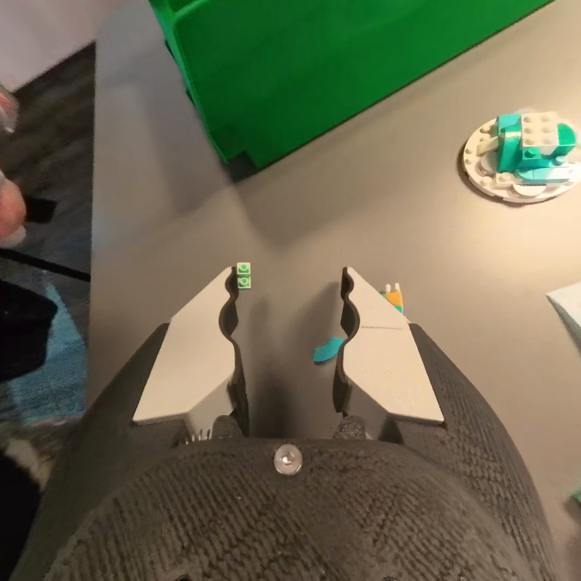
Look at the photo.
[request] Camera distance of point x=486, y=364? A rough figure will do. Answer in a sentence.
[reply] It's roughly 5 inches from the lens.
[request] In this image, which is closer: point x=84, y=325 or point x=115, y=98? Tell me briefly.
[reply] Looks like point x=115, y=98.
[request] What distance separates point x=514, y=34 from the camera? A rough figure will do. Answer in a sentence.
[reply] That's 7 inches.
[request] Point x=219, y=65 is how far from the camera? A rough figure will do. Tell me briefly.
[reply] Depth: 5 inches.
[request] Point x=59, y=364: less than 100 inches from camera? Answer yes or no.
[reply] Yes.
